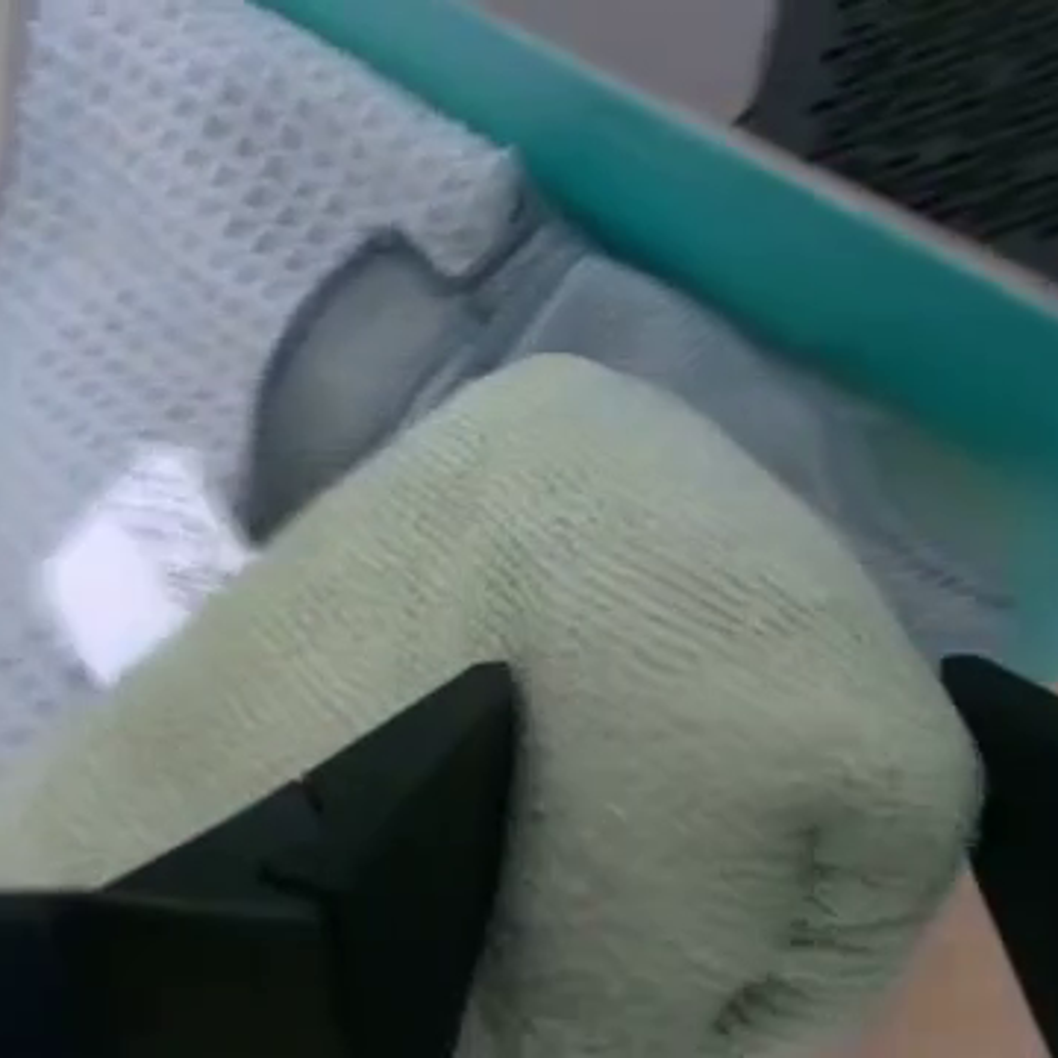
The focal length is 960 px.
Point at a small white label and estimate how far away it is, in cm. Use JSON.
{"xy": [142, 559], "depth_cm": 18.4}
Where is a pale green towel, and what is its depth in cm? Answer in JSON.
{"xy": [656, 706], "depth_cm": 9.7}
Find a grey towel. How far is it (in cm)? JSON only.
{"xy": [157, 324], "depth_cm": 19.6}
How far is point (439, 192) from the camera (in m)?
0.182
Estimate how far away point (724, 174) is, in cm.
14.9
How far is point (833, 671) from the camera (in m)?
0.095
